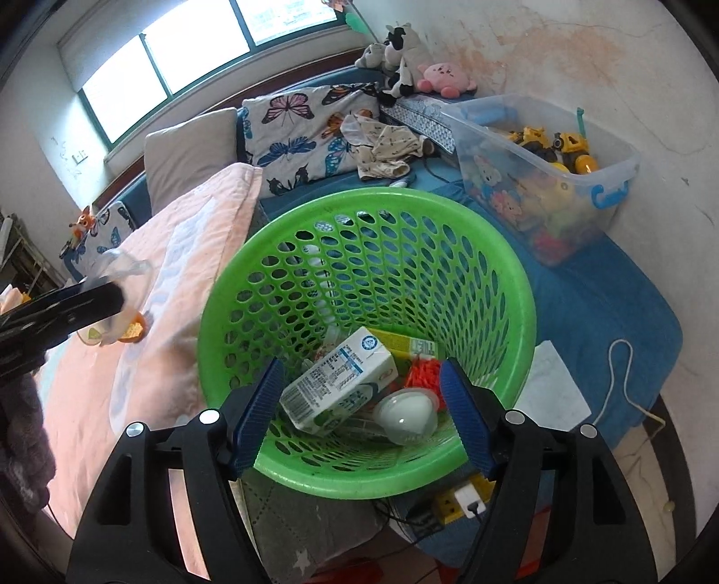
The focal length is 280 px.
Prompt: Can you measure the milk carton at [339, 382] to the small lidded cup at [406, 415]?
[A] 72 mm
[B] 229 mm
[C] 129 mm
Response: [A]

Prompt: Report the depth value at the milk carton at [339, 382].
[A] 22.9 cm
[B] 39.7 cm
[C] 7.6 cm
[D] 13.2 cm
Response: [A]

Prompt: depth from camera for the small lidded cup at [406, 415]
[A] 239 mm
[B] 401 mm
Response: [A]

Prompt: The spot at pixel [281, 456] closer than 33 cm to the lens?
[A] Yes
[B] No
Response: [A]

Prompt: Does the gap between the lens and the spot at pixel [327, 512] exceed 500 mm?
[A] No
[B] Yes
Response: [A]

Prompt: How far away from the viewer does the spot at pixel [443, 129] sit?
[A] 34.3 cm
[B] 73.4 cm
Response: [B]

